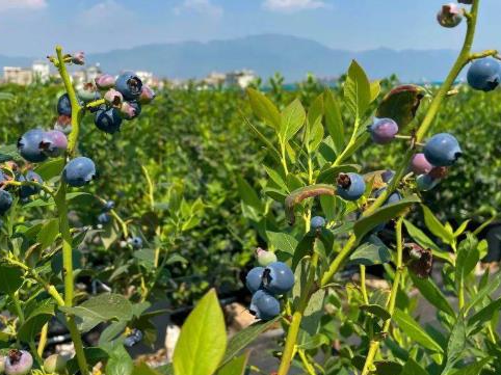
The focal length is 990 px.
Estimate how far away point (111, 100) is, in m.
0.485
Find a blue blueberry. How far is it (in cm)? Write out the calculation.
Position in the image: (442, 150)
Edge pixels: (423, 153), (459, 146)
Size in the image = sqrt((459 - 423)**2 + (153 - 146)**2) = 37 px
Physical size ~ 1.6 cm
Distance = focal length * physical size / size in the image = 990 * 1.6 / 37 = 42.8 cm
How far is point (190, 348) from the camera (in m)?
0.350
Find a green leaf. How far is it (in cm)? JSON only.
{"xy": [200, 345], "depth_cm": 35.0}
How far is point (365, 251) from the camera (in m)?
0.481
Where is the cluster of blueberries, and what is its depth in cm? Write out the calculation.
Position in the image: (112, 100)
Edge pixels: (57, 110), (154, 92)
Size in the image = sqrt((154 - 57)**2 + (110 - 92)**2) = 99 px
Physical size ~ 4.9 cm
Distance = focal length * physical size / size in the image = 990 * 4.9 / 99 = 49.0 cm
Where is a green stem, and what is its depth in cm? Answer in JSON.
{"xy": [387, 322], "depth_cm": 52.3}
